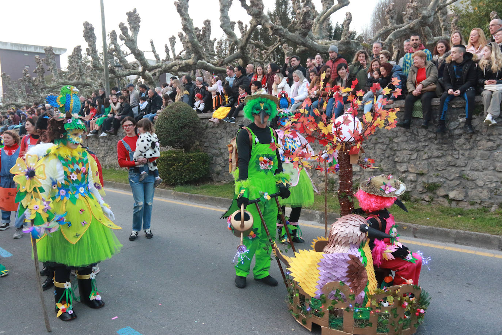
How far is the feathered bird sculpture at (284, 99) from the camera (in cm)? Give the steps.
Edges: (283, 90), (283, 108)
True size: about 37.5 cm
Size in the image = 108 - 90 = 18 px
Focal length: about 390 px
Depth = focal length * true size / size in the image = 390 * 37.5 / 18 = 812.5 cm
